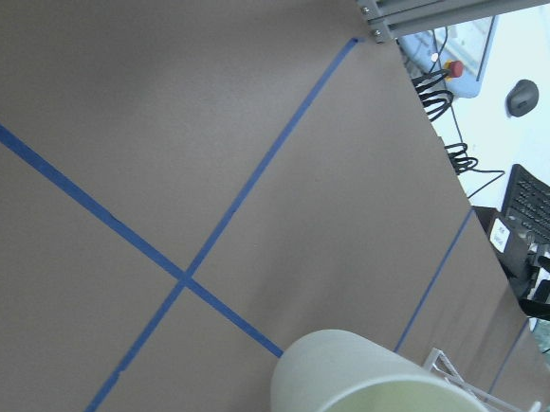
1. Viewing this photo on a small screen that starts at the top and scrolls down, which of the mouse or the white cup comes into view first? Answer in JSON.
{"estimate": "the mouse"}
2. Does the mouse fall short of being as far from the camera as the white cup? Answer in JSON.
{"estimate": "no"}
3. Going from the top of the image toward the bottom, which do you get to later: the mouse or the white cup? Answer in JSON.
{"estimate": "the white cup"}
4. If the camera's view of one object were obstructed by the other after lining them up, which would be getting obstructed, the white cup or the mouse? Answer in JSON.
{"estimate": "the mouse"}
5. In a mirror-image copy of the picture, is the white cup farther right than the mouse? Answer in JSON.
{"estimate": "yes"}
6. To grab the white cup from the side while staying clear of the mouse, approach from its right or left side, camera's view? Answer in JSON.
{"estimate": "left"}
